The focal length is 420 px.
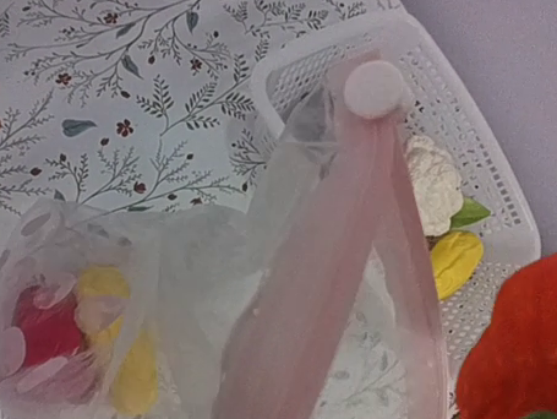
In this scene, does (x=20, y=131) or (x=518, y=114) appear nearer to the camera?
(x=20, y=131)

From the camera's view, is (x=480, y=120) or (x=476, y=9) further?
(x=476, y=9)

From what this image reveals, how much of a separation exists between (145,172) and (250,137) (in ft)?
0.380

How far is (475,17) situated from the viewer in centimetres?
57.7

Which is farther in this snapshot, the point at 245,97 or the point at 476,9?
the point at 476,9

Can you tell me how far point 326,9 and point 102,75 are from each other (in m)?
0.318

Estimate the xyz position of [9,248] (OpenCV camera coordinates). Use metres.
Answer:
(-0.227, 0.030, 0.301)

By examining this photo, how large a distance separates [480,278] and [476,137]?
178 millimetres

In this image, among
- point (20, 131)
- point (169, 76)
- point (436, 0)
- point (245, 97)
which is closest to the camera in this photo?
point (20, 131)

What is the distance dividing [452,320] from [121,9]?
20.43 inches

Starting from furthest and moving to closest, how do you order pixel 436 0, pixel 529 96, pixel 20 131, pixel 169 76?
pixel 436 0 > pixel 529 96 > pixel 169 76 > pixel 20 131

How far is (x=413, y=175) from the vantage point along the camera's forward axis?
16.92 inches

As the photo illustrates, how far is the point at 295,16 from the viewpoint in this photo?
19.65 inches

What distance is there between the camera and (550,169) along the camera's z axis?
576 mm

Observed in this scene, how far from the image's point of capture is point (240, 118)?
42.7 cm

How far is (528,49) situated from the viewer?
0.531m

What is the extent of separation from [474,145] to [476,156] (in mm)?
14

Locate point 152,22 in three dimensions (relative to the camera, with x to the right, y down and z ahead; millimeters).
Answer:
(-133, -205, 409)

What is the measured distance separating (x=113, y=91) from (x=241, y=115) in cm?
13.4

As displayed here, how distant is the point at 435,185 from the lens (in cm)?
43.0

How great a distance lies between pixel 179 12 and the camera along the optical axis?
0.426 metres

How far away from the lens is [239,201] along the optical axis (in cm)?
40.4

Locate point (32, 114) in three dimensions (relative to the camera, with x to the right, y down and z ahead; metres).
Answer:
(-0.225, -0.091, 0.333)
